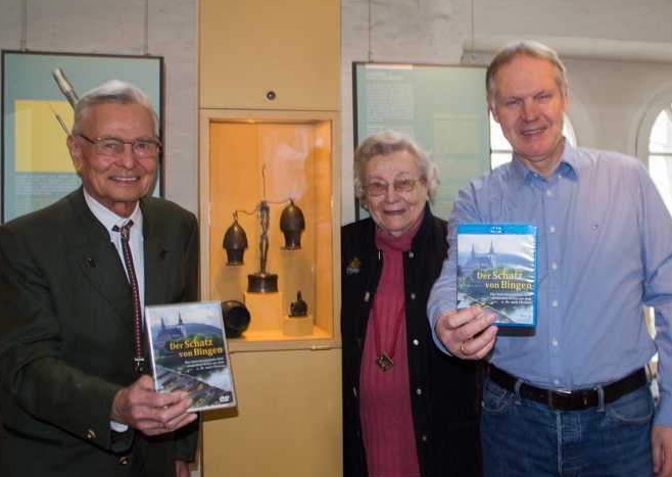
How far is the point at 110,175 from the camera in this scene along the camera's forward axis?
194cm

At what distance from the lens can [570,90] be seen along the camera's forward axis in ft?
14.6

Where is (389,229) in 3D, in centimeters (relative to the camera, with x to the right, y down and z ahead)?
(23, -4, 265)

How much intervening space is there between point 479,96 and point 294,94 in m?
1.46

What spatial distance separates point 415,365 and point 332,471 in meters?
0.70

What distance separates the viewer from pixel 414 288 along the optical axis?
252 centimetres

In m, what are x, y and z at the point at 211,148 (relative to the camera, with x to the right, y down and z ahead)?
(-0.55, -0.40, 2.73)

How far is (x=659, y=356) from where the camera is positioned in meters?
2.08

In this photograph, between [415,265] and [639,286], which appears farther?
[415,265]

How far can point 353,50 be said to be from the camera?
3.57m

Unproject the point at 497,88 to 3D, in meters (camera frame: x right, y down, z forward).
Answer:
(0.57, -0.53, 2.14)

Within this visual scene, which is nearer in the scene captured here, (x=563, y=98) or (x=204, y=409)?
(x=204, y=409)

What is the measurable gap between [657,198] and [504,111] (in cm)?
60

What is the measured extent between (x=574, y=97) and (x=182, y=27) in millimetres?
2821

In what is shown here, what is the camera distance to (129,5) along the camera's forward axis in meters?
3.34

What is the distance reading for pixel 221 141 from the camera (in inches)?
109

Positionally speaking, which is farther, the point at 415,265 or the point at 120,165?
the point at 415,265

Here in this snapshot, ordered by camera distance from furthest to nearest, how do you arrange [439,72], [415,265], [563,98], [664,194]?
[664,194], [439,72], [415,265], [563,98]

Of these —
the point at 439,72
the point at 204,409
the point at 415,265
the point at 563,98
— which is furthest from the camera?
the point at 439,72

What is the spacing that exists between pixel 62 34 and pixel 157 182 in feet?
3.07

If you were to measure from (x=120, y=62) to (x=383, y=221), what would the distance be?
1719 millimetres

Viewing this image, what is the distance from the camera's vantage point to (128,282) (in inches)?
76.0

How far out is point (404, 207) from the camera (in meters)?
2.63
